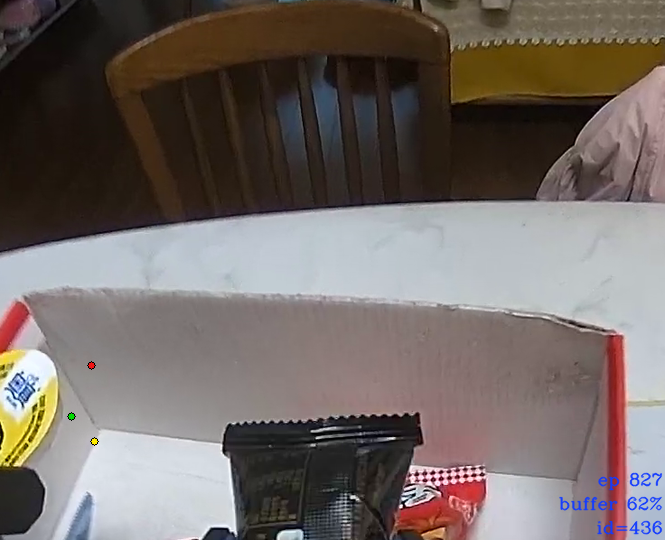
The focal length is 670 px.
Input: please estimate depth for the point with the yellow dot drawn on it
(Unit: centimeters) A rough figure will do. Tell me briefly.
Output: It's about 37 centimetres away.
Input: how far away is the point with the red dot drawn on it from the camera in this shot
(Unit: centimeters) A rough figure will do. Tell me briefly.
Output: 33 centimetres from the camera.
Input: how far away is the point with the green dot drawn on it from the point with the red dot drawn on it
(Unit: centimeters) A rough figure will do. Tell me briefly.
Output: roughly 4 centimetres
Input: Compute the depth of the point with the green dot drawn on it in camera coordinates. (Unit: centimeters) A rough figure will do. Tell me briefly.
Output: About 35 centimetres.
